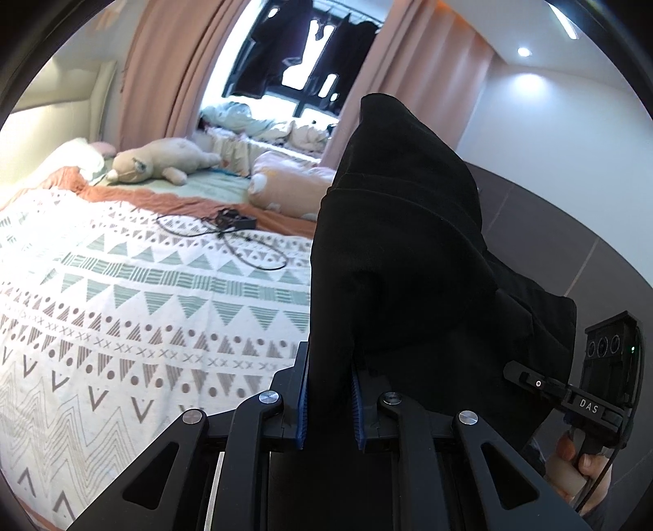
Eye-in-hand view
How far does the camera sit from point (x=520, y=143) in inches? Return JSON. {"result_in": 44.3}
Give the depth of point (x=522, y=169) relative to the camera. I need it in inches. Return JSON. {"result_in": 44.8}
Locate a patterned bed with one point. Return JSON. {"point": [123, 311]}
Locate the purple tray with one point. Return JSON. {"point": null}
